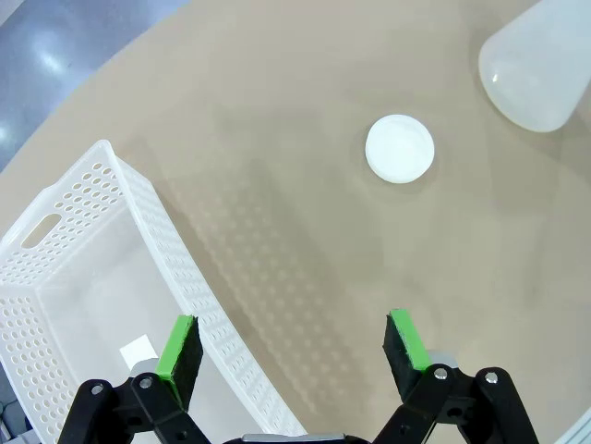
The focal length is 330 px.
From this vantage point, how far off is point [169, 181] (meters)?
0.273 m
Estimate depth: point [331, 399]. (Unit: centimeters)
23.9 cm
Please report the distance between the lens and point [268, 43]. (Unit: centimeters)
28.1 cm
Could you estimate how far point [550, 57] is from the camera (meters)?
0.183 m
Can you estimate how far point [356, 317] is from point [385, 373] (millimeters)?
51 mm
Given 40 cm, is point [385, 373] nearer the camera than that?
yep
